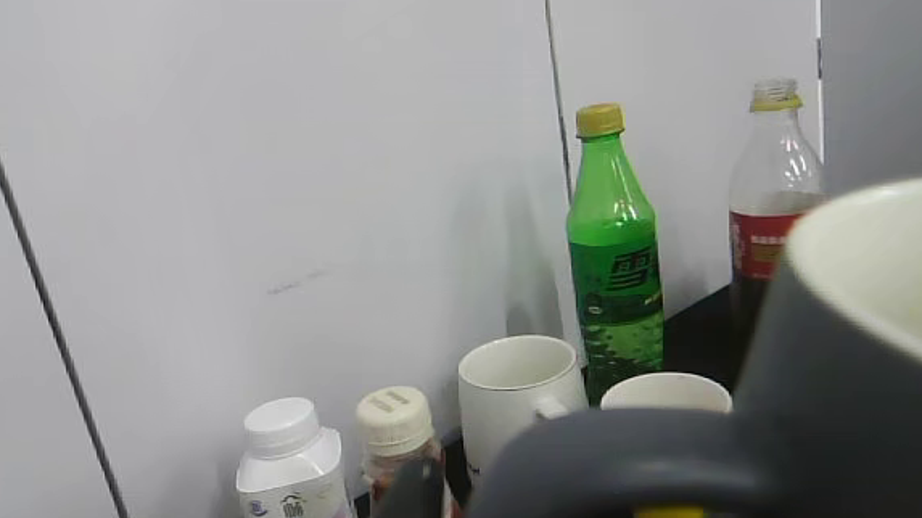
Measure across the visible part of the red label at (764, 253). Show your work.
True span ≈ 4.9 cm
Edge pixels: (764, 279), (765, 216)
Span in pixels = √((765 - 764)² + (279 - 216)²) = 63 px
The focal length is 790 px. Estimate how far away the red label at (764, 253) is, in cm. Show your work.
Depth = focal length · true span / span in pixels = 790 · 4.9 / 63 = 61.4 cm
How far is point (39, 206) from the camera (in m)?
0.42
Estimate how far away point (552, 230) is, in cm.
65.3
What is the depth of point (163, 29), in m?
0.44
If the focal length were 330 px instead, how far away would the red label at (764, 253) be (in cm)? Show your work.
Depth = focal length · true span / span in pixels = 330 · 4.9 / 63 = 25.7 cm
